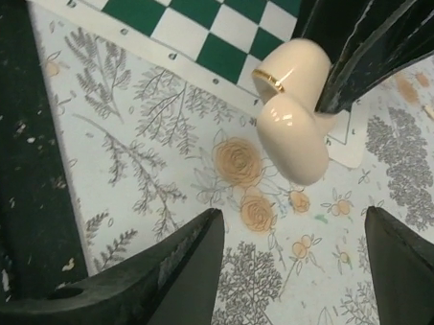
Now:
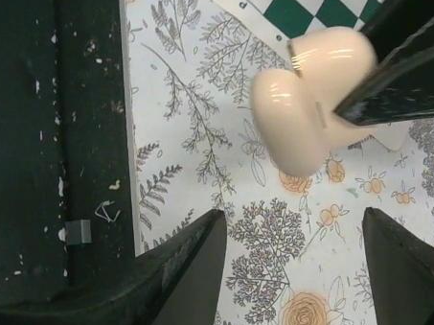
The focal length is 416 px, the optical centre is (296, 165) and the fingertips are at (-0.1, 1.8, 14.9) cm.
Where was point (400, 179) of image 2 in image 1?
[368, 195]
